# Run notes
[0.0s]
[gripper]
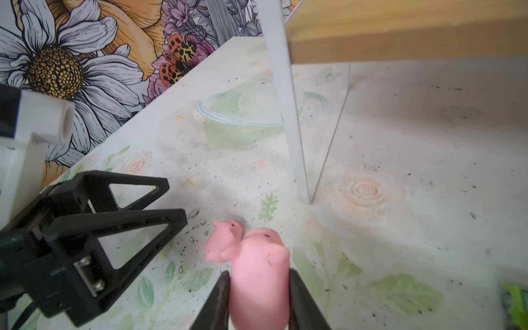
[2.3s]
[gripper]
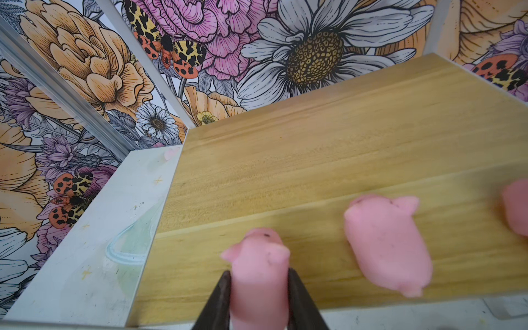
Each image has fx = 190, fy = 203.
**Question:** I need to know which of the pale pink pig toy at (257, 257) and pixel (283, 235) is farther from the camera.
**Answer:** pixel (283, 235)

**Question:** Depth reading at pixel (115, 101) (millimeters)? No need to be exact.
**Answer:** 510 millimeters

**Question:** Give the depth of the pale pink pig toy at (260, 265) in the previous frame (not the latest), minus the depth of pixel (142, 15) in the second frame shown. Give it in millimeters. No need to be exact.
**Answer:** -261 millimeters

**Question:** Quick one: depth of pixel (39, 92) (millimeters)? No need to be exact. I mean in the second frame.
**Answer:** 464 millimeters

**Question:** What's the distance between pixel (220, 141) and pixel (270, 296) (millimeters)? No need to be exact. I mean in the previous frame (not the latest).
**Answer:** 275 millimeters

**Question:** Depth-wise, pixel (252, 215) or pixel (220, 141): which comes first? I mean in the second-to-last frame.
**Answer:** pixel (252, 215)

